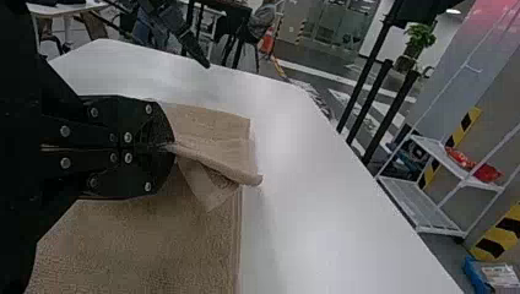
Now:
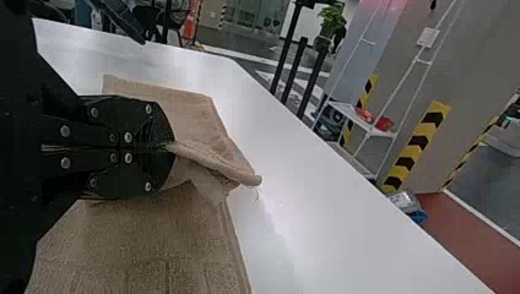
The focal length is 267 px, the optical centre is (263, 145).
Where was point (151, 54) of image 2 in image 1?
[214, 78]
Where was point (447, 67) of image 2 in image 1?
out of view
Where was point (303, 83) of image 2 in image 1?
[382, 108]
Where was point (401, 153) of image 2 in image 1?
[508, 213]
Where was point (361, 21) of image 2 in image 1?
[465, 43]
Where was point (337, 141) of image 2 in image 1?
[416, 181]
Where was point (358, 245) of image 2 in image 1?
out of view
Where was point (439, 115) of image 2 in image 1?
out of view
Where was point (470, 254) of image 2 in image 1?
out of view
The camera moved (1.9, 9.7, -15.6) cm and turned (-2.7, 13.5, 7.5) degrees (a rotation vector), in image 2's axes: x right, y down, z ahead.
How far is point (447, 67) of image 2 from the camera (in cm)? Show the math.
Match in image 1: out of view, so can't triangulate
Depth by eye: about 178.8 cm
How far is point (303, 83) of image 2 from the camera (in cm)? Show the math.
Match in image 1: (382, 108)
Lens distortion: small
With the camera's turn undone = (382, 108) rotated by (2.7, -13.5, -7.5) degrees = (307, 88)
Disparity in y = 88 - 83 = 5 px, too small to triangulate
Depth by eye: about 482.4 cm
